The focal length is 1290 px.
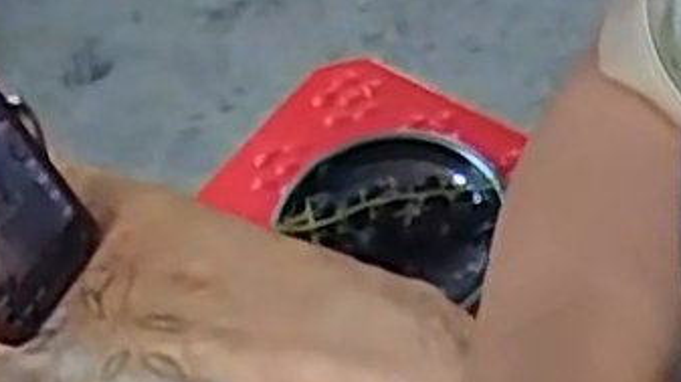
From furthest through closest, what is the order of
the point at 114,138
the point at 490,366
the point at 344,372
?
the point at 114,138, the point at 344,372, the point at 490,366

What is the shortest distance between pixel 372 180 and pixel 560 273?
689 mm

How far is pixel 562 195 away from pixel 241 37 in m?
1.577

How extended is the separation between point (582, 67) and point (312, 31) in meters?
1.503

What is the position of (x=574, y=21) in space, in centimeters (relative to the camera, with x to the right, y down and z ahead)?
(33.6, -24.4, 182.4)

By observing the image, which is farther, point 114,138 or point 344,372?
point 114,138

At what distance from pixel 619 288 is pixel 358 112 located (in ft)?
2.605

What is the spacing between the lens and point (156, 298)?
0.656m

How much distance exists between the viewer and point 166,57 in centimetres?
193.3

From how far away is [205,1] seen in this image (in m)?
1.984

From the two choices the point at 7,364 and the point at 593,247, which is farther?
the point at 7,364

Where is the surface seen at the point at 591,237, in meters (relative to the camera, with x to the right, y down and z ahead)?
(0.072, 0.014, 0.368)

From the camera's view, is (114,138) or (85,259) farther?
(114,138)

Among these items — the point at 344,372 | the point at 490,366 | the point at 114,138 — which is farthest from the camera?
the point at 114,138

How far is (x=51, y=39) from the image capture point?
197.2 cm

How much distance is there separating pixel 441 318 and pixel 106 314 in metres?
0.166

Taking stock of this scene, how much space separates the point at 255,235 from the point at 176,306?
5.7cm

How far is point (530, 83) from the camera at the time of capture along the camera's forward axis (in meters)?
1.765

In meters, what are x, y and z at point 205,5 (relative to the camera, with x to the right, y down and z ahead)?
(-0.205, -0.283, 1.979)

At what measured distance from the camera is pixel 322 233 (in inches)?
40.04

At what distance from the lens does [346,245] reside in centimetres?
101.7

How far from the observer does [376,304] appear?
638 millimetres

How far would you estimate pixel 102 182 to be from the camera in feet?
2.291
